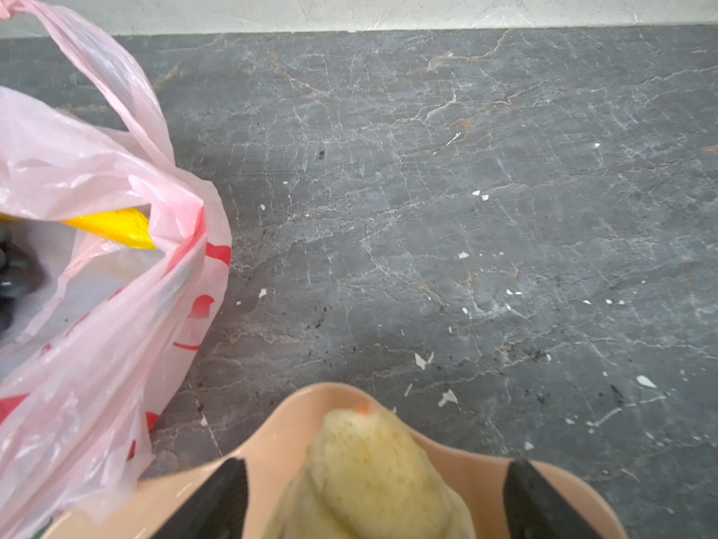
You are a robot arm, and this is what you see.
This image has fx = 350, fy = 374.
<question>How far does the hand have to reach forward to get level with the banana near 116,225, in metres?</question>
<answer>Approx. 0.134 m.</answer>
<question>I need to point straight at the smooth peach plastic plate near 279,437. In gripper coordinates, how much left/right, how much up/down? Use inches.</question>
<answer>Left by 1.5 in and down by 1.2 in.</answer>
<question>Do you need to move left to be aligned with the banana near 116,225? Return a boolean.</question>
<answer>True</answer>
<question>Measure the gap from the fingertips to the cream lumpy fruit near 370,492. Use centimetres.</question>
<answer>Approx. 0.7 cm.</answer>
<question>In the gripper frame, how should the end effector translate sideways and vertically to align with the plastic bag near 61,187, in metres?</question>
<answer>Left by 0.144 m and up by 0.048 m.</answer>
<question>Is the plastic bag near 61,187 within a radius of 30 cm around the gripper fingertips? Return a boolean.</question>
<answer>True</answer>
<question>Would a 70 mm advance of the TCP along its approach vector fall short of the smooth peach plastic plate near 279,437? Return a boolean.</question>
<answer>False</answer>
